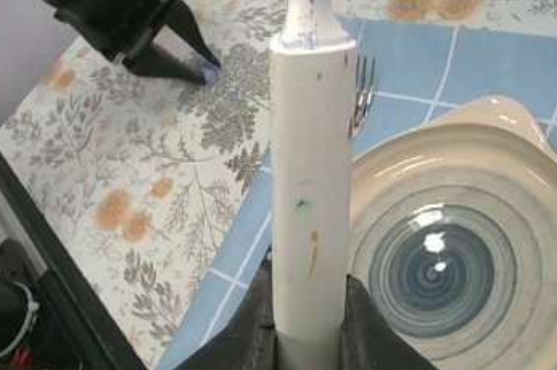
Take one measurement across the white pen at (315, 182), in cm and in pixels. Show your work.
True size ≈ 1.2 cm
Edges: (272, 182), (350, 182)
Size in the image = 350 − 272 = 78 px
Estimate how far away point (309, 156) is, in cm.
9.5
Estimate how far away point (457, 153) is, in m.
0.387
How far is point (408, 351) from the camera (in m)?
0.098
